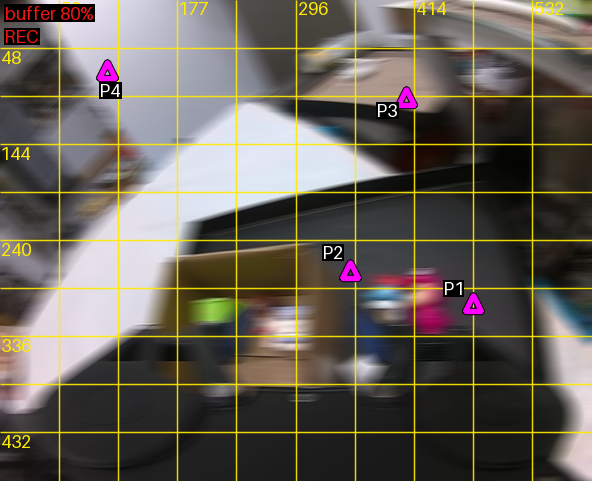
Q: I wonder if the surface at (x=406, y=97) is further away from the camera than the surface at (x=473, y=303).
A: yes
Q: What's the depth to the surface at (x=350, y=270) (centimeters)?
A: Maybe 30.8 cm.
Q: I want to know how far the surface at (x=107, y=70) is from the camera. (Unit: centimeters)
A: Around 92.0 cm.
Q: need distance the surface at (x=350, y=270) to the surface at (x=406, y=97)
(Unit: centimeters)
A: Straight line: 42.1 cm.
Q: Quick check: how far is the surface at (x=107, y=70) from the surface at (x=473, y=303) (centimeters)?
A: ~166.1 cm
